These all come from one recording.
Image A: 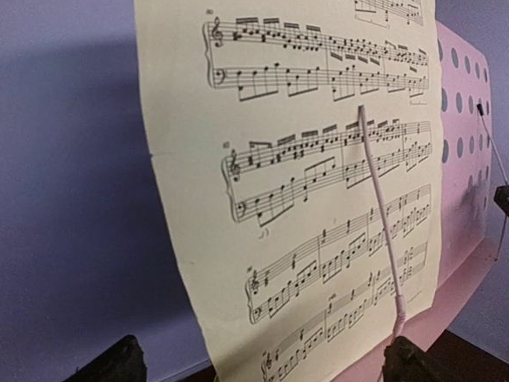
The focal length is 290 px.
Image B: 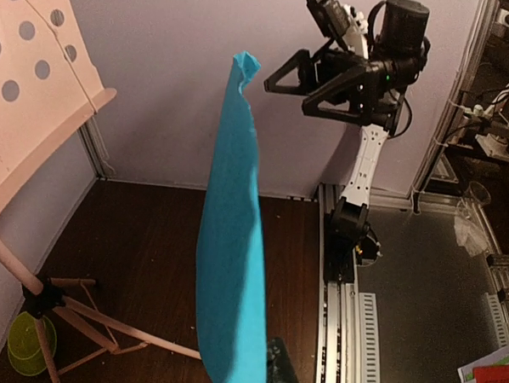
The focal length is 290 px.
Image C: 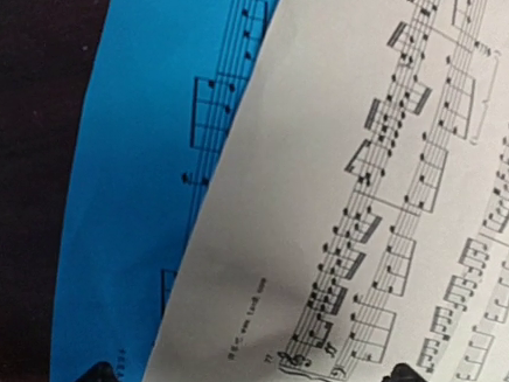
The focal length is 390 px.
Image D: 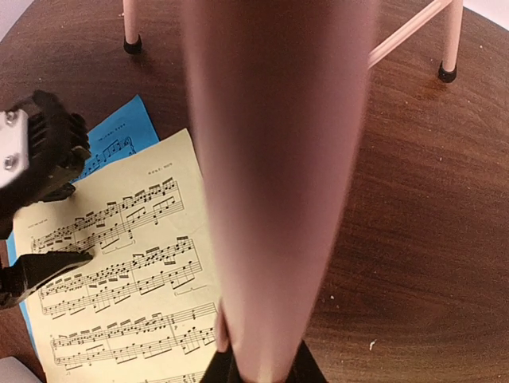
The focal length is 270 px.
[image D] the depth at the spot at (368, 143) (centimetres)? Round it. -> approximately 20 cm
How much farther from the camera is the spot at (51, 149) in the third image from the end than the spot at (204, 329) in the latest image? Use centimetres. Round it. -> 4 cm
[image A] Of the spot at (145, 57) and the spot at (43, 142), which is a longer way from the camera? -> the spot at (43, 142)
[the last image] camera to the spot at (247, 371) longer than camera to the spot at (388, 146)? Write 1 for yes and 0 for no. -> 0
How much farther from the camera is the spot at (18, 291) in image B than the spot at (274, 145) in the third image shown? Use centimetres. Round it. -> 42 cm
